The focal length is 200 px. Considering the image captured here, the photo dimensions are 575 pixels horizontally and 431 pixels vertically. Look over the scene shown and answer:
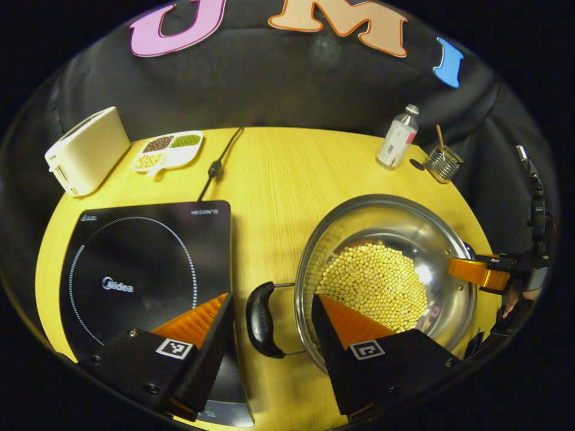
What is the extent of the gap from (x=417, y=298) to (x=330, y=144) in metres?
0.39

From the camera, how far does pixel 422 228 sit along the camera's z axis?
213 millimetres

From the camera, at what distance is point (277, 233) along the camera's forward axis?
251mm

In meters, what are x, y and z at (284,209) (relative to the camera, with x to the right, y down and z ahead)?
(-0.004, -0.009, 0.278)

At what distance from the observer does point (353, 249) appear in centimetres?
22.6

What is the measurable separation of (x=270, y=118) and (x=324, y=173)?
230mm

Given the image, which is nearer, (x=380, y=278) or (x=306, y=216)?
(x=380, y=278)

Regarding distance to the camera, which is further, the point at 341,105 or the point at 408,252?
the point at 341,105

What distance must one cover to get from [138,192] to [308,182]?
0.30 meters

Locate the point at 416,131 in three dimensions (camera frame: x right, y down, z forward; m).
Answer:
(0.275, -0.200, 0.297)

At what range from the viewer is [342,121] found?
449 millimetres

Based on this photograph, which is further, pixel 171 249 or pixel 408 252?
pixel 408 252

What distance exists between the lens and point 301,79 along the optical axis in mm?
332

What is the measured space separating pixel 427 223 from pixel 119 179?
546mm

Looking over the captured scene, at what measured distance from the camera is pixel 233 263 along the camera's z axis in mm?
210

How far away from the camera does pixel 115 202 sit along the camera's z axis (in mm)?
240

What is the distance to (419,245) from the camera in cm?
22.0
